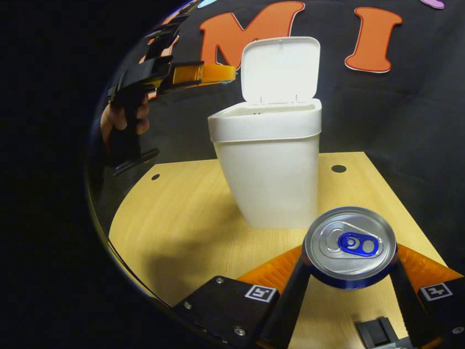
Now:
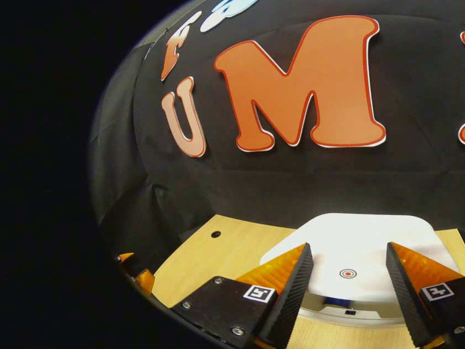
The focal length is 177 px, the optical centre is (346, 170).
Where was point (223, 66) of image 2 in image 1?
[206, 27]
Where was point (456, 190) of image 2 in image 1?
[349, 106]
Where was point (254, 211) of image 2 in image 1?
[195, 143]
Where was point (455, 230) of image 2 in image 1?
[362, 153]
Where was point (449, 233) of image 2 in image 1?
[358, 156]
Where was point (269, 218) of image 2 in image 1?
[206, 147]
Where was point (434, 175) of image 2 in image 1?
[329, 92]
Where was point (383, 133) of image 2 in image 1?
hidden
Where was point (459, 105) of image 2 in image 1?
[344, 46]
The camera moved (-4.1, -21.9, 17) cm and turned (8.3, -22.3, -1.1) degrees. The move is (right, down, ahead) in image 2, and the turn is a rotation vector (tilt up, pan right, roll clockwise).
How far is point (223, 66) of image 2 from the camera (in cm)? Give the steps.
In image 1: (206, 27)
Lens distortion: too large to triangulate
Estimated depth ≈ 24.9 cm
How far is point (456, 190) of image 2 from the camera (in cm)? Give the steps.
In image 1: (349, 106)
Lens distortion: too large to triangulate
Estimated depth ≈ 38.4 cm
